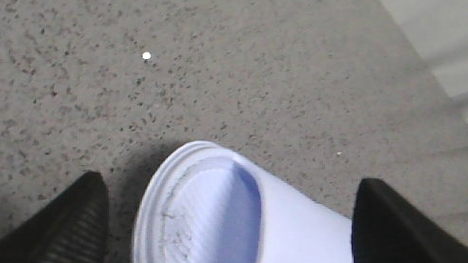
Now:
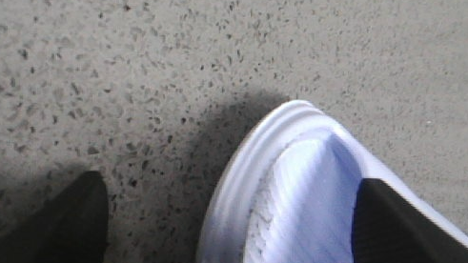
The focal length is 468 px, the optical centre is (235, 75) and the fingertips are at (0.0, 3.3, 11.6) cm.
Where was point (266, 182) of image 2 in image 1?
[180, 201]
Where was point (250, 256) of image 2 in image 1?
[175, 257]
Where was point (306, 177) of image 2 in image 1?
[219, 199]
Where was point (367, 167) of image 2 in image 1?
[270, 188]
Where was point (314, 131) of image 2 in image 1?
[214, 159]
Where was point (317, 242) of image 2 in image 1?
[240, 251]
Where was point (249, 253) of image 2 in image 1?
[173, 254]
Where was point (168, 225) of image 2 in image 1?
[110, 249]
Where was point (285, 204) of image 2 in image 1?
[204, 221]
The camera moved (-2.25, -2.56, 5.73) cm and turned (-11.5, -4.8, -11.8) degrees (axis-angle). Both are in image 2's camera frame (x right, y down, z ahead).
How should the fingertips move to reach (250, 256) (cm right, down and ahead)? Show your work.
Match in image 1: (175, 257)
Lens distortion: small
Corrected for the turn = (175, 257) rotated by (11.5, 4.8, 11.8) degrees = (192, 144)
Parallax in y = 144 - 256 = -112 px
Pixels from centre = 144 - 75 = 69 px
Depth = (focal length × move down - pixels from centre × move ahead) / parallax = (468 × (-2.56) - 69 × 5.73) / (-112) = (-1198.08 - 395.37) / (-112) = -1593.45 / (-112) = 14.2 cm
Right of the camera = (x - centre x) × depth / focal length = (250 - 235) × 14.2 / 468 = 0.5 cm
Down from the camera = (y - centre y) × depth / focal length = (256 - 75) × 14.2 / 468 = 5.5 cm
From the fingertips = (right, down, depth) - fingertips = (0.5, 5.5, 14.2) - (0.0, 3.3, 11.6) = (0.5, 2.2, 2.6) cm
Between the fingers? no
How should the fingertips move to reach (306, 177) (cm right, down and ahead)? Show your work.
Match in image 1: (219, 199)
Lens distortion: small
Corrected for the turn = (219, 199) rotated by (11.5, 4.8, 11.8) degrees = (243, 101)
Parallax in y = 101 - 177 = -76 px
Pixels from centre = 101 - 75 = 26 px
Depth = (focal length × move down - pixels from centre × move ahead) / parallax = (468 × (-2.56) - 26 × 5.73) / (-76) = (-1198.08 - 148.98) / (-76) = -1347.06 / (-76) = 17.7 cm
Right of the camera = (x - centre x) × depth / focal length = (306 - 235) × 17.7 / 468 = 2.7 cm
Down from the camera = (y - centre y) × depth / focal length = (177 - 75) × 17.7 / 468 = 3.9 cm
From the fingertips = (right, down, depth) - fingertips = (2.7, 3.9, 17.7) - (0.0, 3.3, 11.6) = (2.7, 0.6, 6.1) cm
Between the fingers? no
